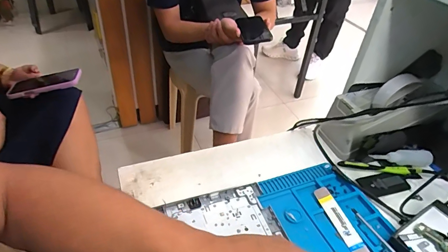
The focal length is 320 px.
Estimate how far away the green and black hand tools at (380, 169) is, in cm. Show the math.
Edges: (338, 165), (436, 173)
Actual span ≈ 15.7 cm
Span in the image = √((436 - 338)² + (173 - 165)²) = 98 px
Depth = focal length × actual span / span in the image = 320 × 15.7 / 98 = 51.3 cm
